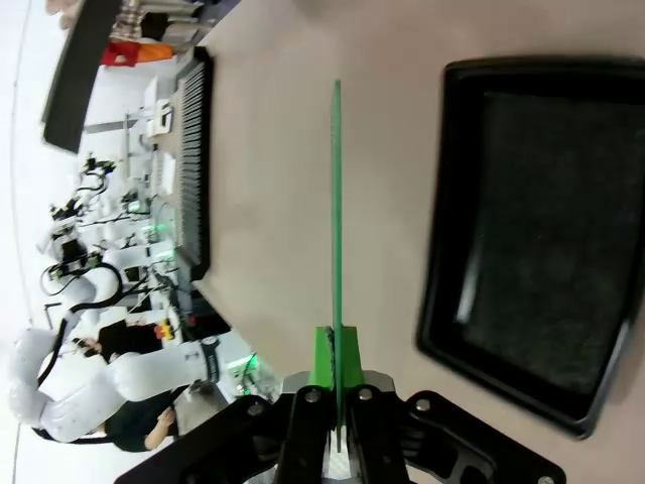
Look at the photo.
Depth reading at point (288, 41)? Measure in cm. 39.4 centimetres
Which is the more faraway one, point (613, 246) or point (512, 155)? Point (512, 155)
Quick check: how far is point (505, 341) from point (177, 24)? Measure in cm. 417.6 centimetres
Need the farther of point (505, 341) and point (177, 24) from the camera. Point (177, 24)
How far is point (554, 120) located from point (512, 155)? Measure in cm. 3.5 centimetres
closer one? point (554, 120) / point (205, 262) Point (554, 120)
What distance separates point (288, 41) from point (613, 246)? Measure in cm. 40.5 centimetres
